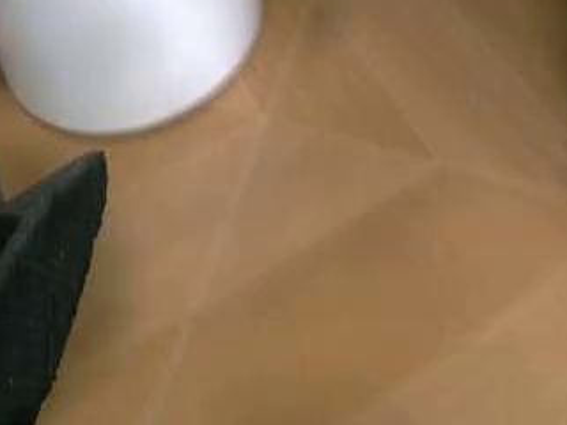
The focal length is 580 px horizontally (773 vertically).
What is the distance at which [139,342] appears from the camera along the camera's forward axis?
527 mm

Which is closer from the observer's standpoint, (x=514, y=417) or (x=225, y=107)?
(x=514, y=417)

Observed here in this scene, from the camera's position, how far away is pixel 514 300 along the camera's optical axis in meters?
0.52

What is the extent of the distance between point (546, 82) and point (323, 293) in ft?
1.11

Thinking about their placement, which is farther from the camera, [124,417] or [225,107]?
[225,107]

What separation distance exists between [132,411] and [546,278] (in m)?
0.39

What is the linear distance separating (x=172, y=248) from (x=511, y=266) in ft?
1.08

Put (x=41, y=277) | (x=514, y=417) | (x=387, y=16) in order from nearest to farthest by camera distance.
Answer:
(x=41, y=277)
(x=514, y=417)
(x=387, y=16)

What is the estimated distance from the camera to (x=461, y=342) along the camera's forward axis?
509mm

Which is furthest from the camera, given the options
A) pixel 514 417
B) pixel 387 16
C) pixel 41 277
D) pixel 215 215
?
pixel 387 16

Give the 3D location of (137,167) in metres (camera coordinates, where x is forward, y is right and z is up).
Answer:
(0.628, -0.162, 0.038)

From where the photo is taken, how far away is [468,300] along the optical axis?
0.53 m

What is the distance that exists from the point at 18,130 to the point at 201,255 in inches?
10.63

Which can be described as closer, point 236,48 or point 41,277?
point 41,277

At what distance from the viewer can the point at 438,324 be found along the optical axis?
1.702 feet

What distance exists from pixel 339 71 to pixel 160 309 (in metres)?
0.30

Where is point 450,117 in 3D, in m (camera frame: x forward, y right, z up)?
(0.635, 0.188, 0.081)

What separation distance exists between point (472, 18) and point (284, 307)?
0.39m

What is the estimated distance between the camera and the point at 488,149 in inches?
24.00

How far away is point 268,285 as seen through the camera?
54.8 centimetres

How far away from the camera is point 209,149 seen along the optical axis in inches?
24.93

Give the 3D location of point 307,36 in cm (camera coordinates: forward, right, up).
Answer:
(71.5, 2.9, 16.9)

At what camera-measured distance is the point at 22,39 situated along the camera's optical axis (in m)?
0.59
